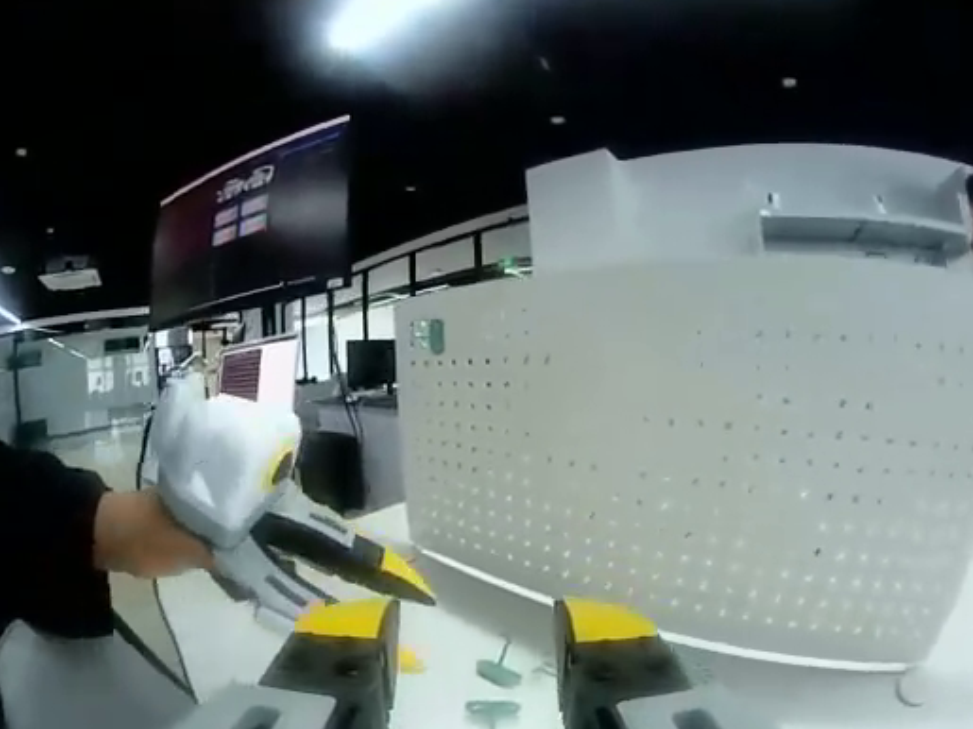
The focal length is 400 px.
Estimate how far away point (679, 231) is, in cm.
230.2
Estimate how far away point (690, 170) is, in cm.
213.0
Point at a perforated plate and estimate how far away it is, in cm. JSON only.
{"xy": [741, 450], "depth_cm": 27.5}
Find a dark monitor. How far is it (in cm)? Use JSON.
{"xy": [367, 356], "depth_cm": 300.3}
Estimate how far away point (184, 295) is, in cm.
70.1
